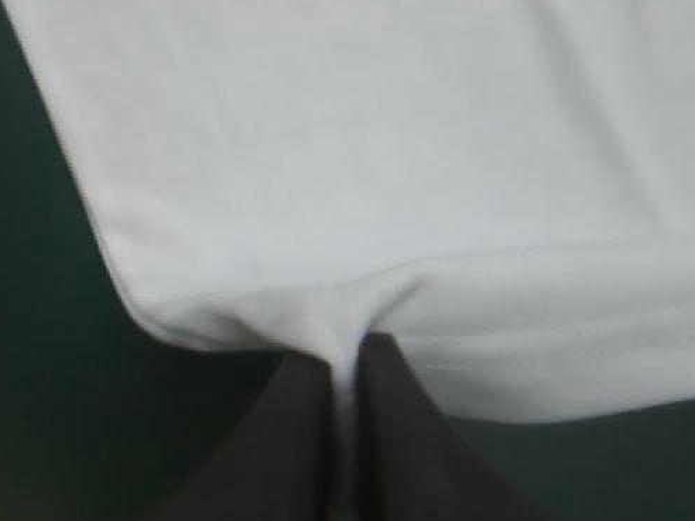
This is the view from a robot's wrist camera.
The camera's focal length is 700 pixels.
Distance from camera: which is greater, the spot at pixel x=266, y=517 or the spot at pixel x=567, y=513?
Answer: the spot at pixel x=567, y=513
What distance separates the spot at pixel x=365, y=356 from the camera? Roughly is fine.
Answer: about 11 cm
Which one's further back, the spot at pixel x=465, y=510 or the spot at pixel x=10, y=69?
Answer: the spot at pixel x=10, y=69
